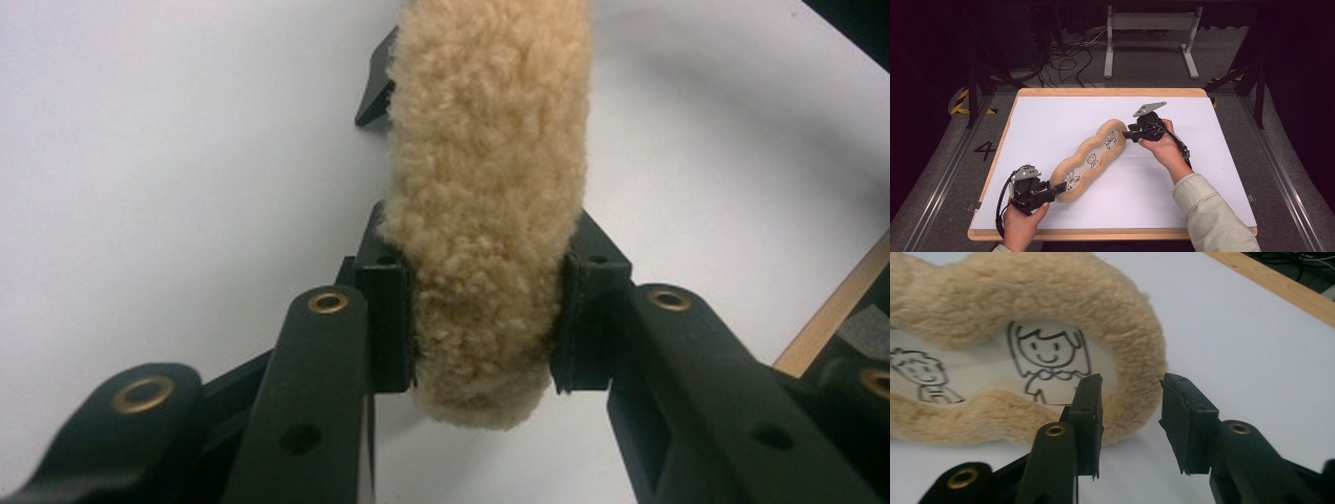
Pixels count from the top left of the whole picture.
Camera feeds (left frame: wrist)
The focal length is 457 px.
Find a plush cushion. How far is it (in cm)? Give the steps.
Position in the image: (484, 210)
Endpoints: (384, 204), (576, 217)
Span in pixels = √((576 - 384)² + (217 - 204)²) = 192 px
Physical span ≈ 3.9 cm
Distance = focal length × physical span / span in pixels = 457 × 3.9 / 192 = 9.3 cm
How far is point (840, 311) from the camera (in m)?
0.250
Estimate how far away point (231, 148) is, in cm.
17.9
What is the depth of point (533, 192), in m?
0.086
